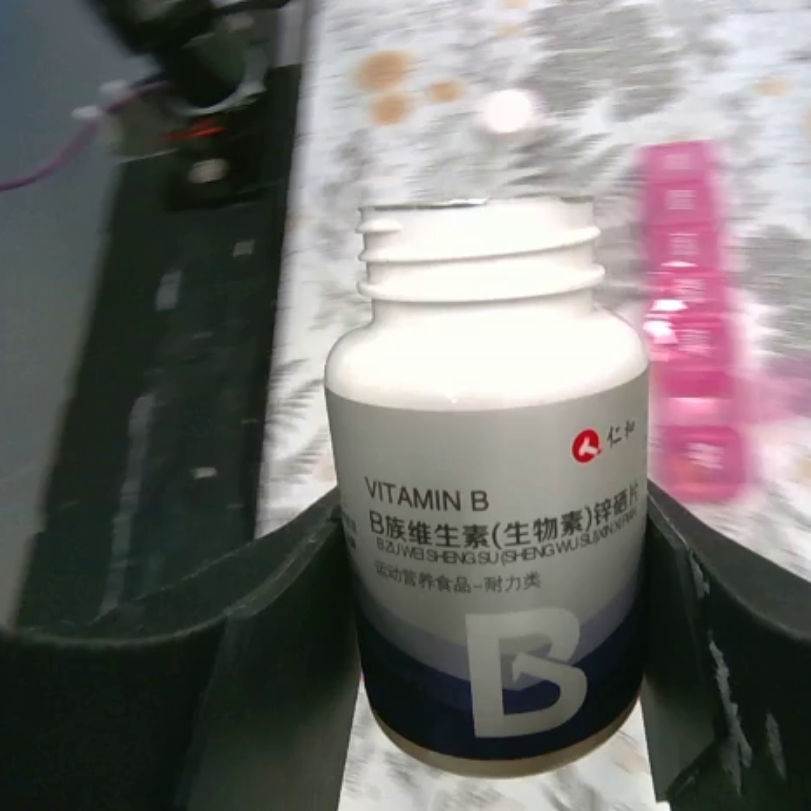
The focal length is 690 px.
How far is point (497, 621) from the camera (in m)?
0.097
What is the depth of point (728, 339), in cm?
32.0
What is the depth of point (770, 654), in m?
0.064
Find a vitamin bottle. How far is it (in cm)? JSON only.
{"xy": [485, 400], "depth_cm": 8.7}
